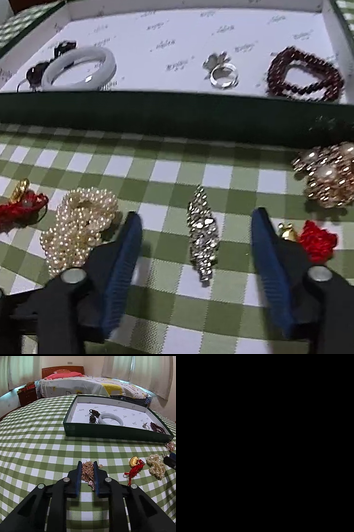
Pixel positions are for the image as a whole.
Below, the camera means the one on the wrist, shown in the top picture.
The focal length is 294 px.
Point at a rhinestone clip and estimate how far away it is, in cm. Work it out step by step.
Position in the image: (203, 240)
Edges: (189, 238), (219, 235)
Size in pixels = sqrt((219 - 189)^2 + (238 - 235)^2) = 30 px
True size: about 1.4 cm
Depth = focal length * true size / size in pixels = 294 * 1.4 / 30 = 13.7 cm
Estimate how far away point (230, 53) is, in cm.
23.3
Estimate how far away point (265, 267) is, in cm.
9.2
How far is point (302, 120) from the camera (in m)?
0.141
